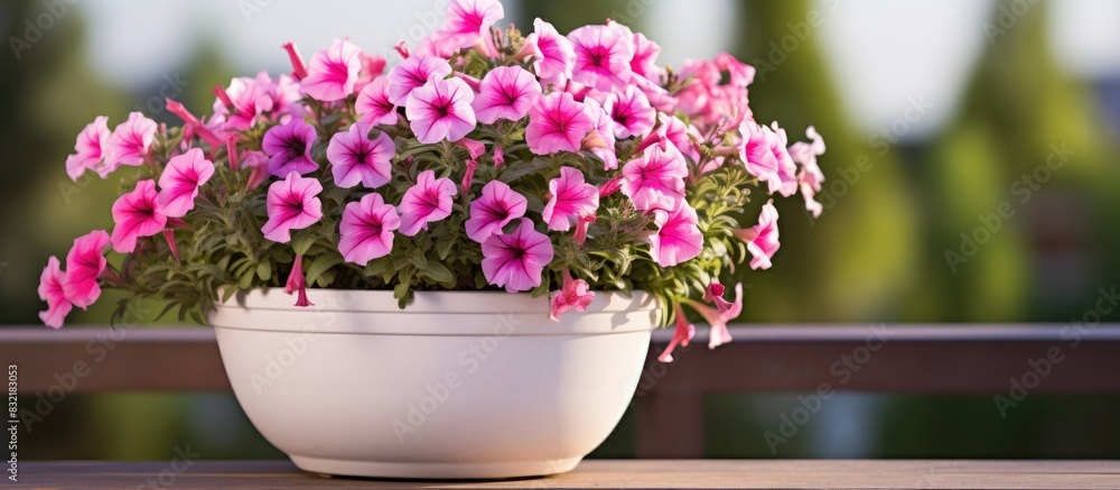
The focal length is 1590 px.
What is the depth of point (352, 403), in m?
1.097
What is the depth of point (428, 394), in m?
1.085
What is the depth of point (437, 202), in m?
1.044
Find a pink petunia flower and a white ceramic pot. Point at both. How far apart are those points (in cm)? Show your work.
Pink petunia flower: at (85, 268), depth ≈ 114.1 cm
White ceramic pot: at (432, 380), depth ≈ 108.2 cm
Offset across the image ≈ 26.5 cm
Depth offset = 114.1 - 108.2 = 5.9 cm
Total distance = √(offset across the image² + depth offset²) = √(26.5² + 5.9²) = 27.1 cm
